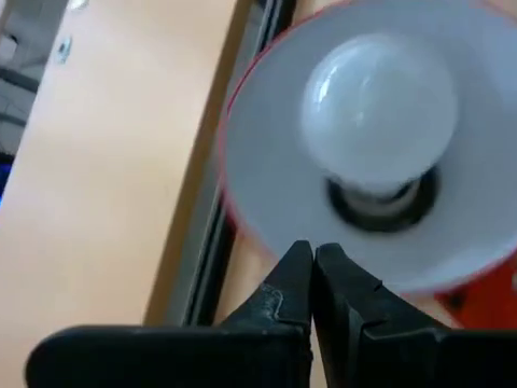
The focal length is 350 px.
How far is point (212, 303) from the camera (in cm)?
31.6
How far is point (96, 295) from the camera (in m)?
0.487
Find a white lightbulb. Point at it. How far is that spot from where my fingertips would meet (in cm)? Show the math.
Where the fingertips would meet: pixel (314, 258), depth ≈ 11.0 cm
White lightbulb: pixel (380, 101), depth ≈ 11.9 cm
Ahead = object depth − fingertip depth = 11.9 − 11.0 = 0.9 cm
Right of the fingertips ≈ 2.4 cm
Down from the fingertips ≈ -5.2 cm
Distance = √(ahead² + right² + down²) = √(0.9² + 2.4² + (-5.2)²) = 5.8 cm
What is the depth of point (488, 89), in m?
0.119
